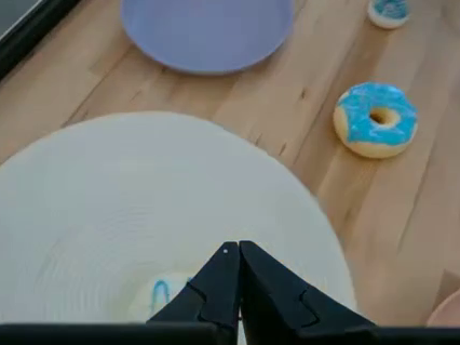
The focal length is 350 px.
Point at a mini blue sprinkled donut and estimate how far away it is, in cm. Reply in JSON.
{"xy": [375, 114], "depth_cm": 35.5}
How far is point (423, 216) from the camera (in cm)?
33.5
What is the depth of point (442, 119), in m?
0.38
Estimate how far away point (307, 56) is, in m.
0.41
